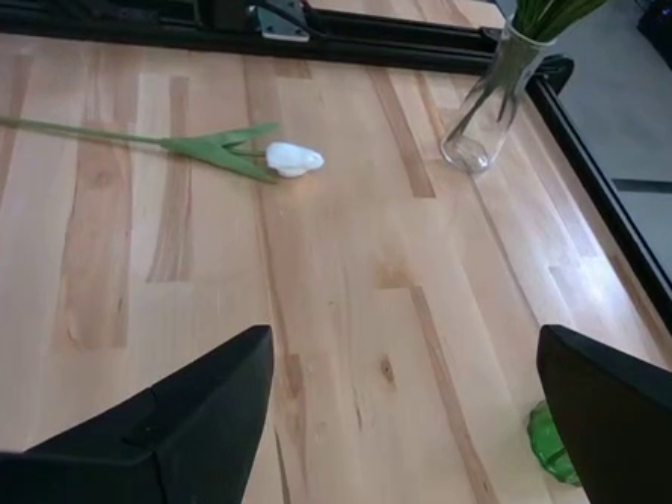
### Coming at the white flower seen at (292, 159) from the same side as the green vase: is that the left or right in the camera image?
right

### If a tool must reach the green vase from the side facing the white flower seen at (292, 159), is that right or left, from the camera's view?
left

